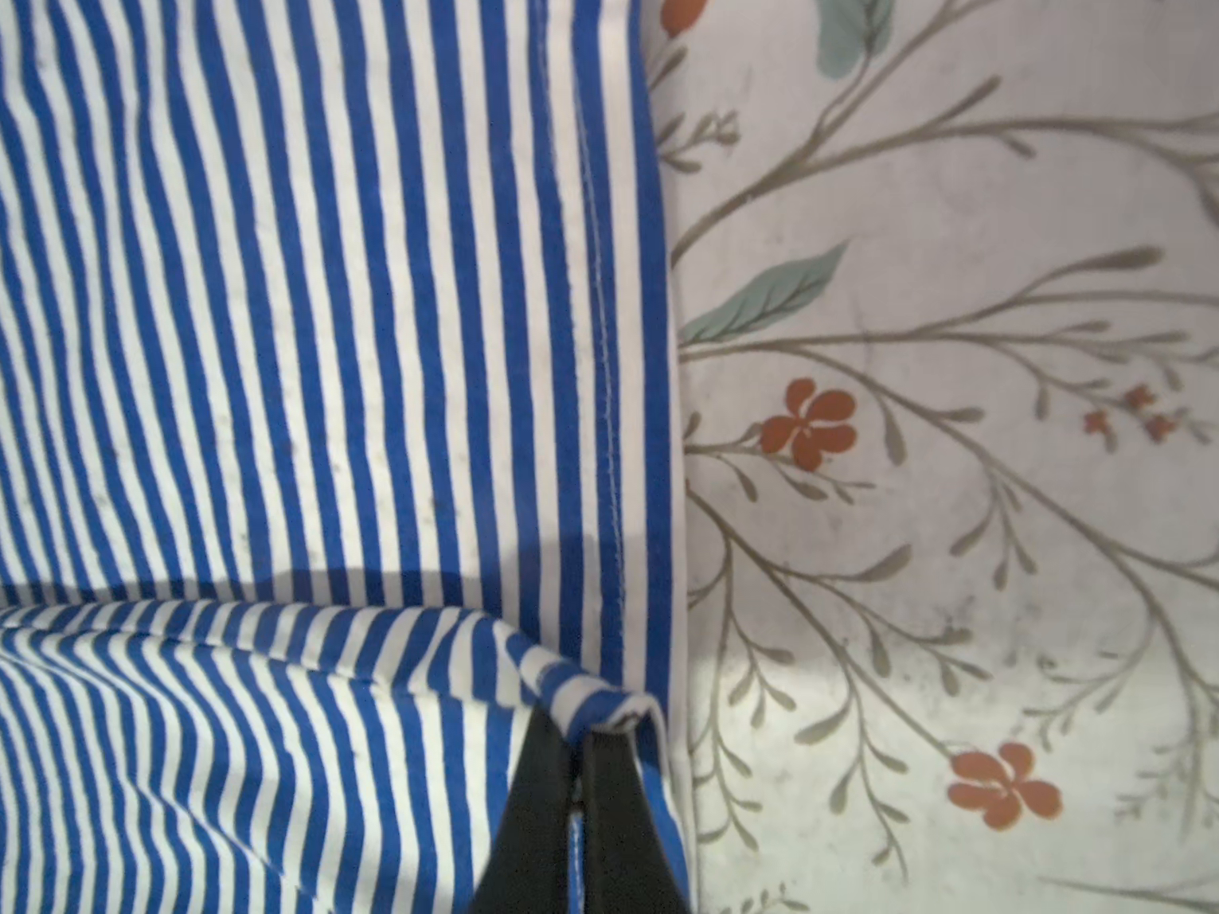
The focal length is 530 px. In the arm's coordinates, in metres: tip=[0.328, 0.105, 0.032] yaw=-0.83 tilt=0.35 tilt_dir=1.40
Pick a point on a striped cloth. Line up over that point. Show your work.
Striped cloth: pixel (245, 328)
Where the gripper would land: (590, 666)
Error right in the picture ≈ -0.074 m
Error up in the picture ≈ 0.065 m
Picture right, in the arm's axes = (cos(yaw), sin(yaw)) = (cos(-0.83), sin(-0.83)) = (0.675, -0.738)
Picture up, in the arm's axes = (-sin(yaw), cos(yaw)) = (0.738, 0.675)
Move = error right · picture right + error up · picture up = -0.074 · (0.675, -0.738) + 0.065 · (0.738, 0.675) = (-0.002, 0.098) m
New position = tip + move = (0.328, 0.105) + (-0.002, 0.098) = (0.326, 0.203) m
Length of the move = √((-0.002)² + 0.098²) = 0.098 m
Lined up to begin with (within 0.02 m)? 0.098 ≥ 0.02, so no
